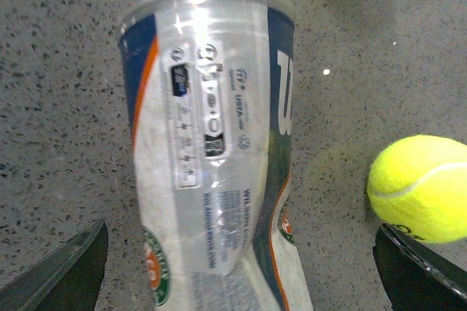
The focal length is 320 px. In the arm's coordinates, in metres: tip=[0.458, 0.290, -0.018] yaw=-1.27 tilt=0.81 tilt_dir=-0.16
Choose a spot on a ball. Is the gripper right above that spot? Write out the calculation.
Ball: at (417, 175)
Going straight down, the gripper lands at: (234, 230)
Gap right in the image: about 0.132 m
Gap up in the image: about 0.029 m
Image right, in the arm's axes = (cos(yaw), sin(yaw)) = (cos(-1.27), sin(-1.27)) = (0.296, -0.955)
Image up, in the arm's axes = (-sin(yaw), cos(yaw)) = (0.955, 0.296)
Move = gap right * image right + gap up * image up = 0.132 * (0.296, -0.955) + 0.029 * (0.955, 0.296) = (0.067, -0.117) m
Goal = tip + move = (0.458, 0.290) + (0.067, -0.117) = (0.525, 0.173) m
Distance to move = sqrt(0.067^2 + (-0.117)^2) = 0.135 m
Lined up (within 0.02 m)? 0.135 >= 0.02, so no
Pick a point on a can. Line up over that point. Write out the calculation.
Can: at (207, 49)
Going straight down, the gripper lands at: (234, 230)
Gap right in the image: about -0.016 m
Gap up in the image: about 0.052 m
Image right, in the arm's axes = (cos(yaw), sin(yaw)) = (cos(-1.27), sin(-1.27)) = (0.296, -0.955)
Image up, in the arm's axes = (-sin(yaw), cos(yaw)) = (0.955, 0.296)
Move = gap right * image right + gap up * image up = -0.016 * (0.296, -0.955) + 0.052 * (0.955, 0.296) = (0.045, 0.031) m
Goal = tip + move = (0.458, 0.290) + (0.045, 0.031) = (0.503, 0.321) m
Distance to move = sqrt(0.045^2 + 0.031^2) = 0.055 m
Lined up before the move (within 0.02 m)? 0.055 >= 0.02, so no
